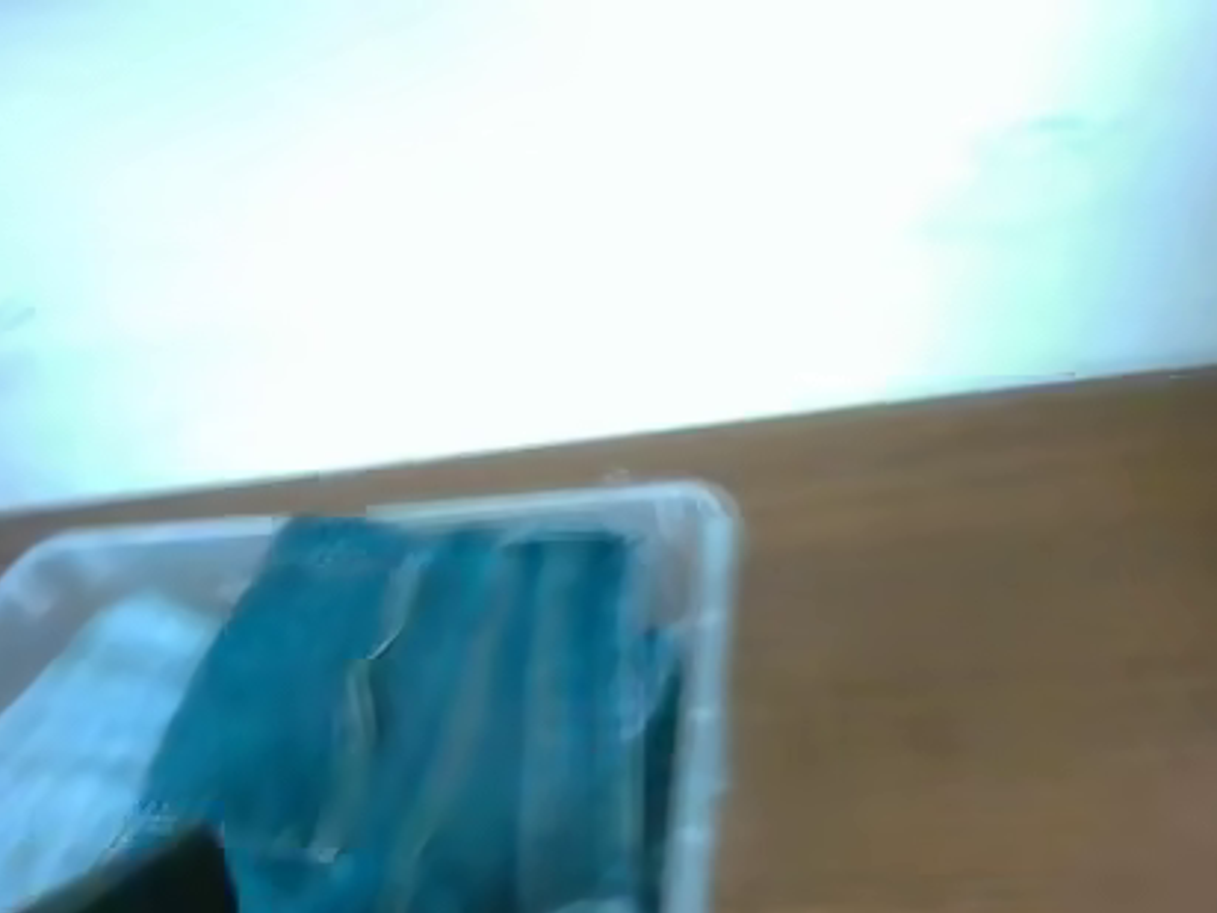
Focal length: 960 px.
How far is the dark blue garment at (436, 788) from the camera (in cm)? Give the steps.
Physical size ~ 20.1 cm
Opposite edges: (149, 783), (660, 792)
Size in the image = sqrt((660 - 149)**2 + (792 - 783)**2) = 511 px
Distance from the camera = focal length * physical size / size in the image = 960 * 20.1 / 511 = 37.8 cm
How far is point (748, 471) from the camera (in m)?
0.681
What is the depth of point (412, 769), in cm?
38.1
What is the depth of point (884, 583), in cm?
57.8
